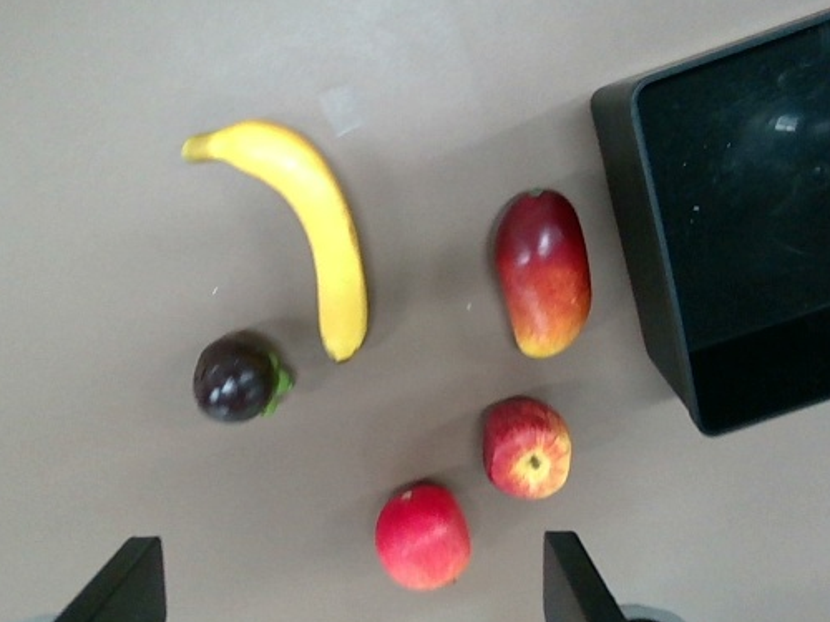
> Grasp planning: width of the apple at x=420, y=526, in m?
Around 0.072 meters, I'd say.
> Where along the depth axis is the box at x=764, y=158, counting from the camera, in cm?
It's about 46.7 centimeters away.
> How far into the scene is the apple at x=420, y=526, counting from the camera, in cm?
Depth: 49.1 centimeters.
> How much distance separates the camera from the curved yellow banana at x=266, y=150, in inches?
About 16.6 inches from the camera.
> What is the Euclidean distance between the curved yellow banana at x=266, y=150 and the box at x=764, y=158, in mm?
Roughly 357 millimeters.
